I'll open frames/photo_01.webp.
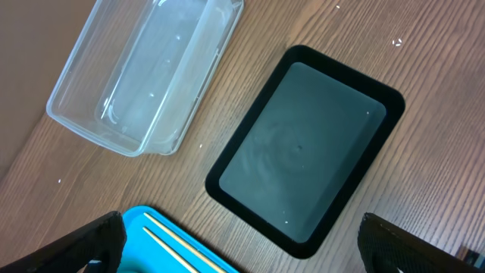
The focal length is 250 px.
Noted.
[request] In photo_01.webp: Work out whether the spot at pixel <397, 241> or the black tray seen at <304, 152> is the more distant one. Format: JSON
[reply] {"answer": "black tray seen at <304, 152>"}
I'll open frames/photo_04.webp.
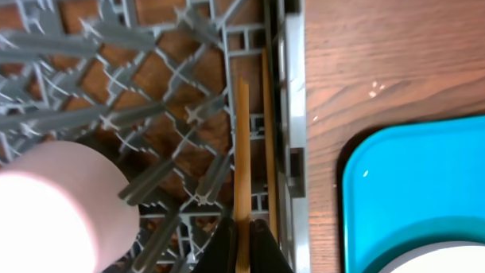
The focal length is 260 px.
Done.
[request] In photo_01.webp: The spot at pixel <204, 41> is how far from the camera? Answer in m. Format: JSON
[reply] {"answer_m": 0.391}
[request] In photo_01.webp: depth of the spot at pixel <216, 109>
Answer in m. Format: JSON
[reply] {"answer_m": 0.428}
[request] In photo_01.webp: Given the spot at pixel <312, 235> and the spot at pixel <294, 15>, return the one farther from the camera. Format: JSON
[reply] {"answer": "spot at pixel <294, 15>"}
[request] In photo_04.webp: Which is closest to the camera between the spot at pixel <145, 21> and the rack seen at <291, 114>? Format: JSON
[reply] {"answer": "rack seen at <291, 114>"}
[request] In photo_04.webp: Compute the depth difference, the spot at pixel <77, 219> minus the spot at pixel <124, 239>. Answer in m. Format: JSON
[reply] {"answer_m": -0.033}
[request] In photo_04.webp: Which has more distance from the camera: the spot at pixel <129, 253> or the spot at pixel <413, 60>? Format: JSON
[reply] {"answer": "spot at pixel <129, 253>"}
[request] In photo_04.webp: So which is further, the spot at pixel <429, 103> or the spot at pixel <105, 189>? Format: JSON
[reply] {"answer": "spot at pixel <429, 103>"}
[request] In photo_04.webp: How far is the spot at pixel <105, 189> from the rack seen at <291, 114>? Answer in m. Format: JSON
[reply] {"answer_m": 0.146}
